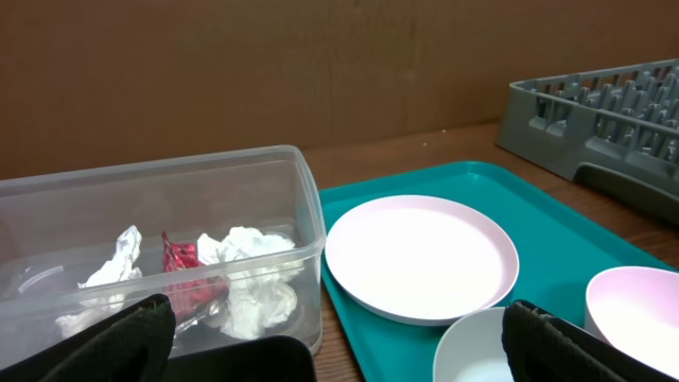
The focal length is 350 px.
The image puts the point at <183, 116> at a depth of 21.4in.
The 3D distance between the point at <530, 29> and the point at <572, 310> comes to 21.5in.
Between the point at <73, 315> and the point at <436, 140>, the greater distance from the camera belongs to the point at <436, 140>.
